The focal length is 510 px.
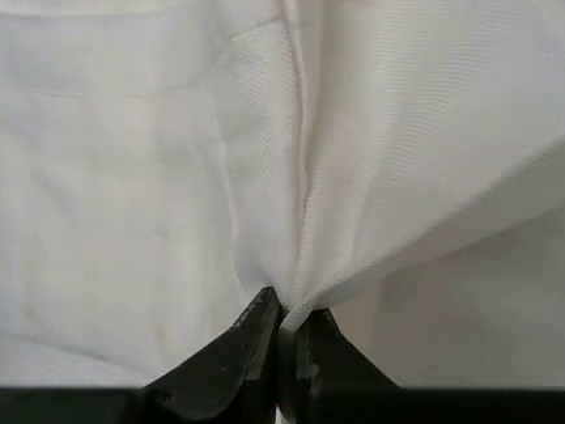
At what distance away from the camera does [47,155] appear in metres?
0.28

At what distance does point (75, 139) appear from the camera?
0.876 ft

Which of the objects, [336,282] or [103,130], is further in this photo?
[103,130]

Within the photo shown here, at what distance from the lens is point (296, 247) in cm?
15.3

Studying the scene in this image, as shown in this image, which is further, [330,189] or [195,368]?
[330,189]

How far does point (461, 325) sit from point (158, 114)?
0.16 m

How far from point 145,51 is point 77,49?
40 millimetres

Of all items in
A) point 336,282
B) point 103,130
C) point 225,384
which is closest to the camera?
point 225,384

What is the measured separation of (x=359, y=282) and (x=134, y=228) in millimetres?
148

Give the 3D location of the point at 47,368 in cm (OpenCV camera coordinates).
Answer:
(-14.5, 9.7, 31.9)

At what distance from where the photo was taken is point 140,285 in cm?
25.7

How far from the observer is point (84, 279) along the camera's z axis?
10.67 inches

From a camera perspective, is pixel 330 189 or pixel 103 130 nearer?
pixel 330 189

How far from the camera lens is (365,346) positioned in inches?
8.59

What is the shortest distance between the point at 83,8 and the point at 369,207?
0.19 metres

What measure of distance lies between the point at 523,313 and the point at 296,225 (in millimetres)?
99

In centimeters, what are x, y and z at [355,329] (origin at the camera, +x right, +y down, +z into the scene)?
(3.2, 5.1, 21.9)

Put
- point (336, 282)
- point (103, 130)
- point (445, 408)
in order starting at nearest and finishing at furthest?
point (445, 408), point (336, 282), point (103, 130)

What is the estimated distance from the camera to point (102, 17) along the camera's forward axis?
249 millimetres

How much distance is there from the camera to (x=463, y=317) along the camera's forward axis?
197 mm

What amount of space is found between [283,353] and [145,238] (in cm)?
15.5

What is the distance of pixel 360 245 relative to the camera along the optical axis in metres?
0.14

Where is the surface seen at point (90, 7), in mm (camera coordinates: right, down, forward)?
(-89, -96, 252)
